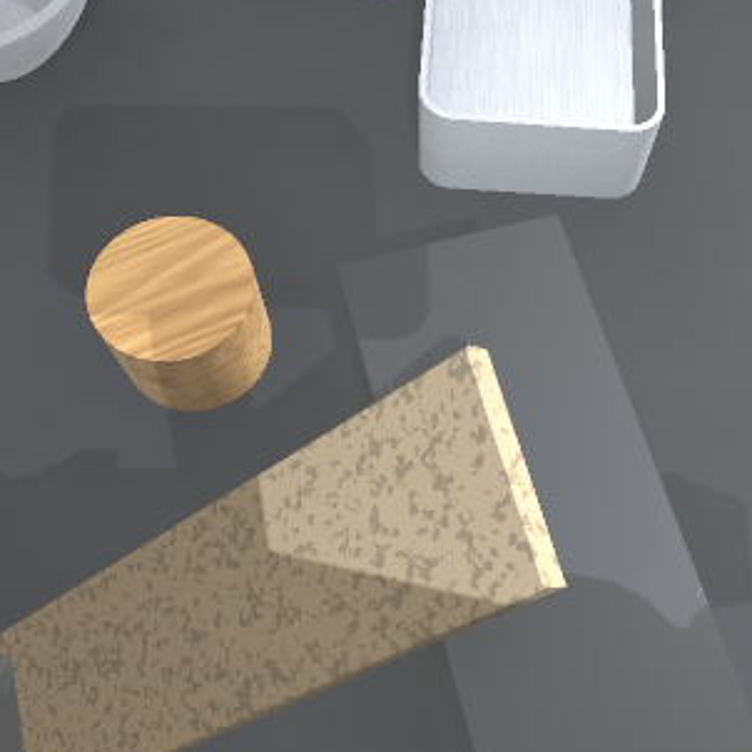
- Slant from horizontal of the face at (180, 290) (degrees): 0
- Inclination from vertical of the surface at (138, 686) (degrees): 49
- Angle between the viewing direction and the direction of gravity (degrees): 23
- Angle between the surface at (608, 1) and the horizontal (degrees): 0
